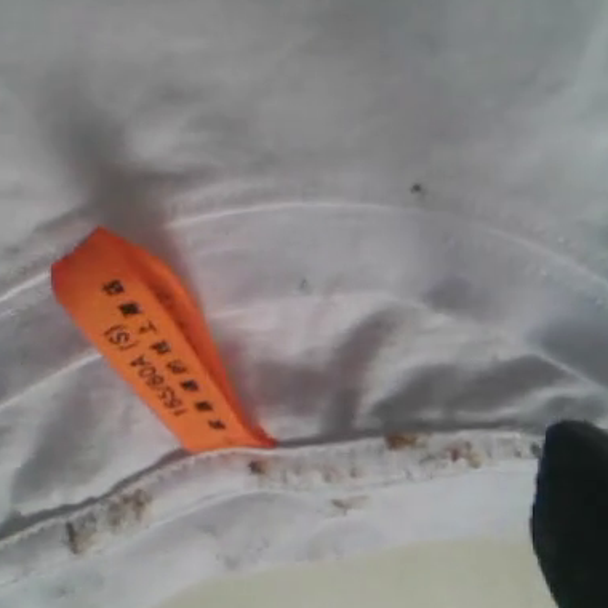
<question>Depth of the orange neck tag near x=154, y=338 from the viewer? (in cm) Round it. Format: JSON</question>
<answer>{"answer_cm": 13}</answer>
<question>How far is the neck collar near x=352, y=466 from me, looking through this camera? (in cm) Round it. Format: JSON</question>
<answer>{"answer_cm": 14}</answer>
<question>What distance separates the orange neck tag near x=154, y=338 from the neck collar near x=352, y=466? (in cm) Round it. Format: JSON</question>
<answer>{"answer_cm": 5}</answer>
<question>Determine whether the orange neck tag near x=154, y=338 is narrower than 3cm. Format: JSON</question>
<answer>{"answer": true}</answer>
